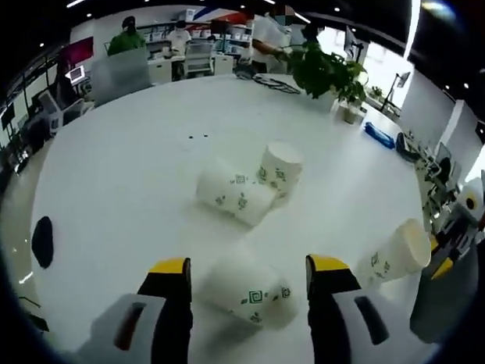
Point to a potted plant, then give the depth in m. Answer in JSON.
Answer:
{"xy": [330, 72], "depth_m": 0.440}

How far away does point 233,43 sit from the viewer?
146.08 inches

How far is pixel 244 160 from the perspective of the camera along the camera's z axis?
1.037ft

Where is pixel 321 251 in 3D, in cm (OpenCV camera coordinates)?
(11.3, 10.0, 20.4)

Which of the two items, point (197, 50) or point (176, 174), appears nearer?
point (176, 174)

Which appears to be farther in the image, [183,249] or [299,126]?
[299,126]

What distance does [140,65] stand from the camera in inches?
30.75

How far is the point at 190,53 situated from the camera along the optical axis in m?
1.918

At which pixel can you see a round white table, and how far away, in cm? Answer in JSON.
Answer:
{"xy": [119, 174], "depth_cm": 25.4}

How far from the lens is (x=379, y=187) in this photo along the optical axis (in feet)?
1.039

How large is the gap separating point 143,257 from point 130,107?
55.8 cm

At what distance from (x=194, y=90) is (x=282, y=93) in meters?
0.413

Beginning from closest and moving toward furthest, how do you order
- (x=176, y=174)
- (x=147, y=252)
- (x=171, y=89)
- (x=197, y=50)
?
(x=147, y=252) → (x=176, y=174) → (x=171, y=89) → (x=197, y=50)

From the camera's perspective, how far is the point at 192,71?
2.134 m

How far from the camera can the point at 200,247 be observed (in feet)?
0.633

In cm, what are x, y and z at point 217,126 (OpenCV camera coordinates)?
(-6.3, -13.7, 39.4)

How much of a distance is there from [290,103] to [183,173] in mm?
544

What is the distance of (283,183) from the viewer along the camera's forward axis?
0.704 feet

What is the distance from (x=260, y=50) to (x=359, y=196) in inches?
55.40
